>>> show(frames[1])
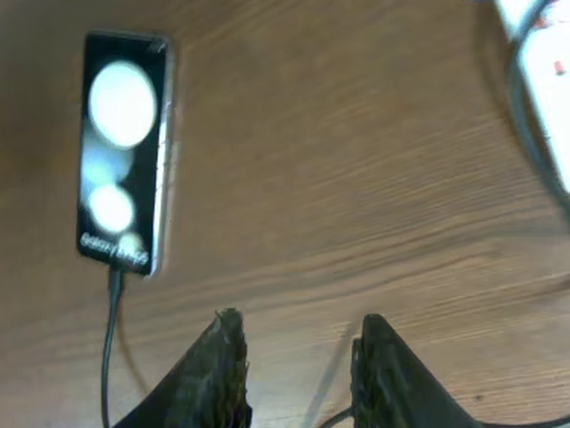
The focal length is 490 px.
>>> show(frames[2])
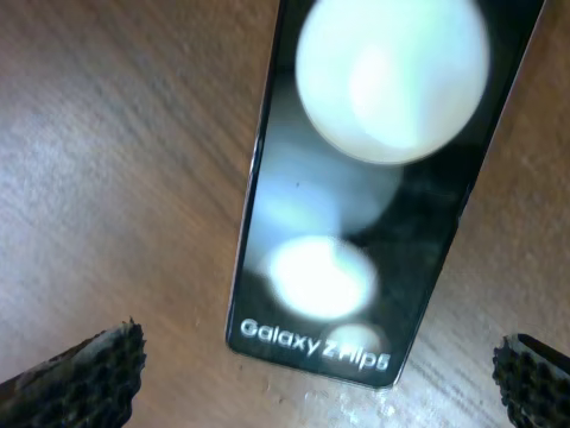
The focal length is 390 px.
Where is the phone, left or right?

Right.

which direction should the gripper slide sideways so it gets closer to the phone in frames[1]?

Left.

